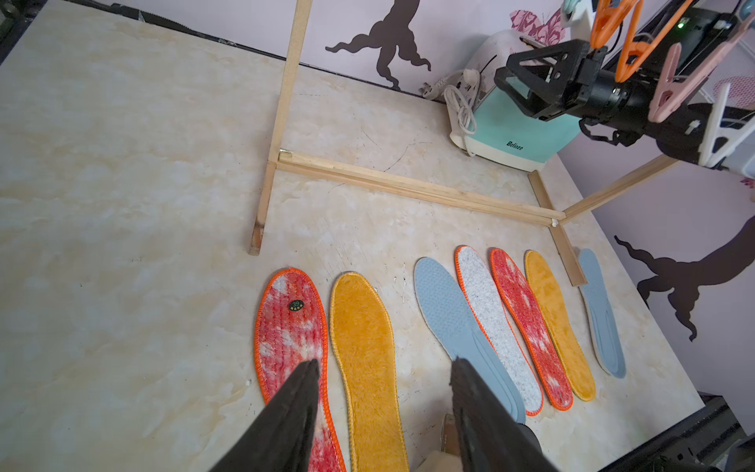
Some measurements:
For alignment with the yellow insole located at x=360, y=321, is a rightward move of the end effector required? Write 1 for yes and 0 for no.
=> 0
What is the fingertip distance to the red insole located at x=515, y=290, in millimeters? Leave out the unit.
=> 436
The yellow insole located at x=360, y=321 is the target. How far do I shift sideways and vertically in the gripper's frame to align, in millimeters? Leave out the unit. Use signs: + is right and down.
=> (-26, 165)
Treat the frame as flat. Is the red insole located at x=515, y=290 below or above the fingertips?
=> above
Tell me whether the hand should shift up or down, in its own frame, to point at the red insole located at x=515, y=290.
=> down
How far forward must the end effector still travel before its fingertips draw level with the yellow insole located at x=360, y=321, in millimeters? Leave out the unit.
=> 185
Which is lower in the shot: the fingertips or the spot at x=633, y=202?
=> the fingertips
